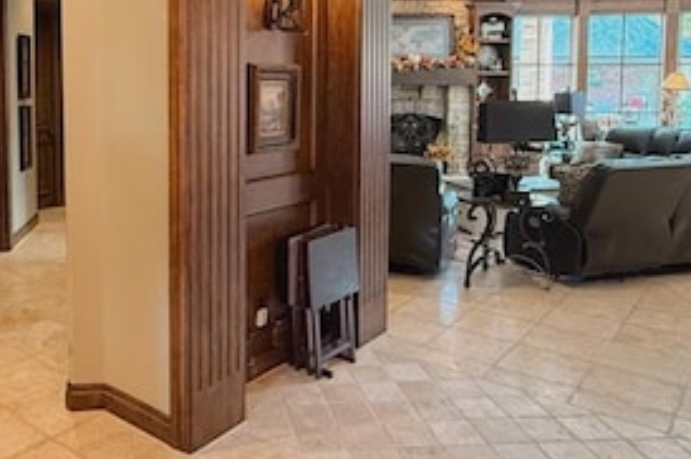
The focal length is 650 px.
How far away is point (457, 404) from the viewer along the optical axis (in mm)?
3613

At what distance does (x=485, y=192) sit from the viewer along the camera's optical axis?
5725 mm

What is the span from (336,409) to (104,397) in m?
1.14

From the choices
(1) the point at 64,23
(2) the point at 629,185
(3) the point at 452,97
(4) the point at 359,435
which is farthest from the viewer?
(3) the point at 452,97

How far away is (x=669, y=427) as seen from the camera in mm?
3605

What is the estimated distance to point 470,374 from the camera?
3967 millimetres

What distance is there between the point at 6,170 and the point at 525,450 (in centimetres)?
459

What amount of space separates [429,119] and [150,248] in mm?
7503

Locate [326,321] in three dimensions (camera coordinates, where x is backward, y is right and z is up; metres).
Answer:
(-4.05, -0.16, -0.52)

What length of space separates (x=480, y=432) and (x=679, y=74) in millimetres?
9075

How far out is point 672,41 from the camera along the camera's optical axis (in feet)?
36.4

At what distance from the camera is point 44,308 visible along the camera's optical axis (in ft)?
14.3

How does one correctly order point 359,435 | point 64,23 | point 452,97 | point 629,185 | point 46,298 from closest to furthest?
point 64,23 → point 359,435 → point 46,298 → point 629,185 → point 452,97

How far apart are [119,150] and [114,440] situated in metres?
1.30

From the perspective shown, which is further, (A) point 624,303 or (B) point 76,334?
(A) point 624,303

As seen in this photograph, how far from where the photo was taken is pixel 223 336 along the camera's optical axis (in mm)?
3027

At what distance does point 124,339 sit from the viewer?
9.93 ft

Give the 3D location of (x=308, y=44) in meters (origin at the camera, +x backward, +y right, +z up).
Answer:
(-3.74, -0.23, 1.11)

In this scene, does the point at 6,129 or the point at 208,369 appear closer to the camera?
the point at 208,369

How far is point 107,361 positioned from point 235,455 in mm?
745

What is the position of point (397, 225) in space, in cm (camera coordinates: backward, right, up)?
(-563, 37, 7)

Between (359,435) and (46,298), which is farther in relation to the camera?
(46,298)

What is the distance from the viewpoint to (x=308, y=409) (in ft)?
11.2
